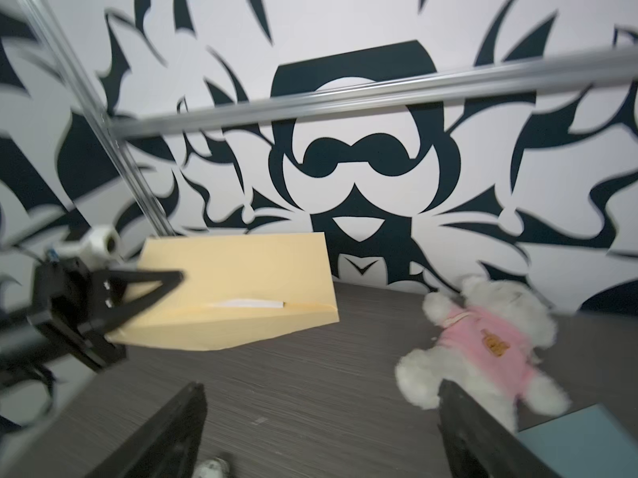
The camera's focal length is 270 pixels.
Depth of the plush toy @ (487, 343) from the viewer? [cm]
=> 40.1cm
When you look at this photo, can you tell me which of the two, the spot at pixel (331, 119) or the letter paper @ (248, 304), is positioned farther away from the camera that took it?
=> the spot at pixel (331, 119)
What is the Euclidean distance between the spot at pixel (414, 281) and the letter paper @ (248, 304)? [cm]
=> 47.9cm
What depth does the camera see the spot at pixel (414, 281) at? [cm]
=> 63.2cm
Could you work out the distance between the spot at pixel (331, 119) and the plush toy @ (487, 343)? [cm]
=> 43.9cm
Farther one, the spot at pixel (350, 405) or the spot at pixel (254, 326)?
=> the spot at pixel (350, 405)
Can you tell me which is farther away, the spot at pixel (171, 35) or the spot at pixel (481, 98)?
=> the spot at pixel (171, 35)
depth of the spot at pixel (631, 267)
[cm]
=> 44.9cm
